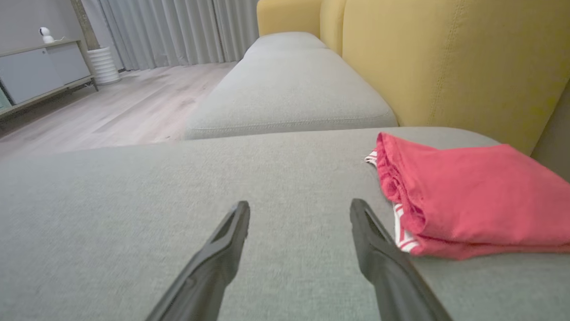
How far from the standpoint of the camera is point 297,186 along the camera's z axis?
0.29 metres

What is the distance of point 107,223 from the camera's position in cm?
26.1

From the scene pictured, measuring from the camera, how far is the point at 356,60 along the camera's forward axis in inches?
44.52

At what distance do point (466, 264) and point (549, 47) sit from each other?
53.2 centimetres

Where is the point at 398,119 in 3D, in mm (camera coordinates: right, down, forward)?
(299, -108, 658)

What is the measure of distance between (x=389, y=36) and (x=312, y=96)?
290 millimetres

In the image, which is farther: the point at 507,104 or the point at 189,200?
the point at 507,104

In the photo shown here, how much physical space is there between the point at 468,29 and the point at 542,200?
14.80 inches

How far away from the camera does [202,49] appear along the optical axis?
3.61 m

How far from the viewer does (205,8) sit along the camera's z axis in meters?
3.37

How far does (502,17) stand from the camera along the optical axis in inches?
17.26

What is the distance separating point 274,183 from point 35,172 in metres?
0.39

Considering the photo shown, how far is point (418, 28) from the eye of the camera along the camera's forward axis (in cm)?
55.9

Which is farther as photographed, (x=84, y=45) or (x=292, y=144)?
(x=84, y=45)

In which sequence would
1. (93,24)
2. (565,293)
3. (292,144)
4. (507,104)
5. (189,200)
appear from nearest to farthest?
(565,293)
(189,200)
(292,144)
(507,104)
(93,24)

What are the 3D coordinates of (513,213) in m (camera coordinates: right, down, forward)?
(0.203, 0.046, 0.204)

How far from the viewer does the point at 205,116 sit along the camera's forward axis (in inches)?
25.88
